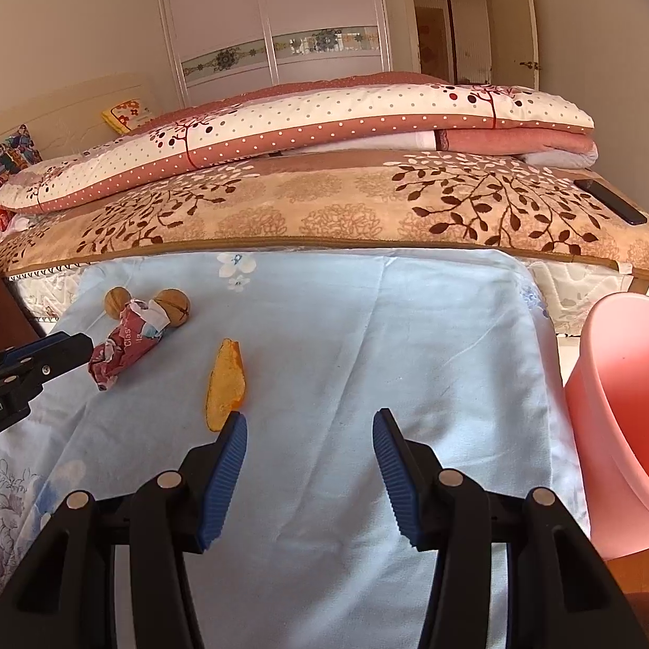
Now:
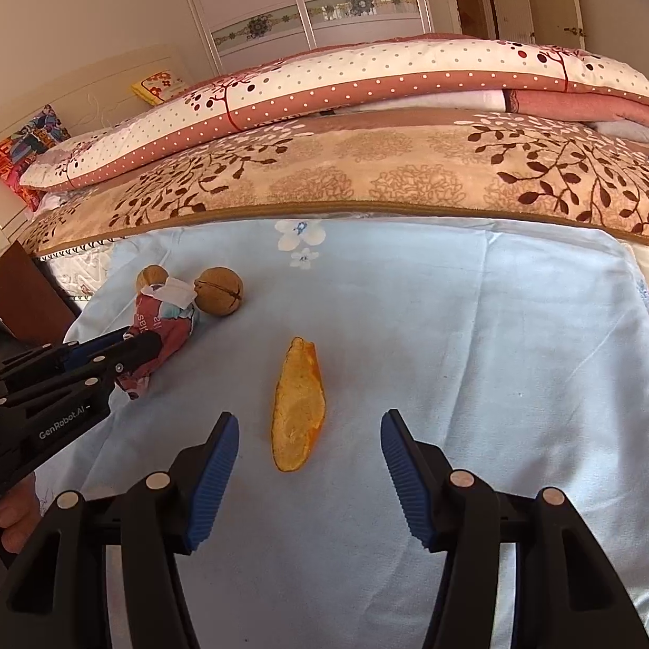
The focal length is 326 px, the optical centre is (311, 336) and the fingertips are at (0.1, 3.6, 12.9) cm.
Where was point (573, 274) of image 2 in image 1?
[459, 285]
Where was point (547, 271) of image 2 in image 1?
[434, 284]
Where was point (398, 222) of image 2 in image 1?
[314, 253]
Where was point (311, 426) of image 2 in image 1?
[233, 399]
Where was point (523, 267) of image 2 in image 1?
[413, 283]
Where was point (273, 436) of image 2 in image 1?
[207, 408]
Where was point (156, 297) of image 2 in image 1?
[142, 317]
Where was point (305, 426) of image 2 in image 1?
[230, 400]
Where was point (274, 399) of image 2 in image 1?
[208, 383]
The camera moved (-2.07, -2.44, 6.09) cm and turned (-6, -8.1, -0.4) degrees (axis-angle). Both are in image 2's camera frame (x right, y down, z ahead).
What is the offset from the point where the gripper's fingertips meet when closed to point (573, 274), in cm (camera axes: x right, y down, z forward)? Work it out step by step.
Match in image 1: (459, 285)
Lens distortion: too large to triangulate
Estimated depth ≈ 16.9 cm
Right of the camera ≈ 18.3 cm
Down from the camera ≈ -4.4 cm
Offset = (right, down, depth) - fingertips = (18.3, -4.4, 16.9) - (0.1, 3.6, 12.9) = (18.2, -8.0, 4.0) cm
Is that point where the fingertips would close? no
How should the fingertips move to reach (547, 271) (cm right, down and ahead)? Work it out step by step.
Match in image 1: (434, 284)
Lens distortion: too large to triangulate
Estimated depth ≈ 17.9 cm
Right of the camera ≈ 16.3 cm
Down from the camera ≈ -4.6 cm
Offset = (right, down, depth) - fingertips = (16.3, -4.6, 17.9) - (0.1, 3.6, 12.9) = (16.2, -8.2, 5.0) cm
Is that point where the fingertips would close? no
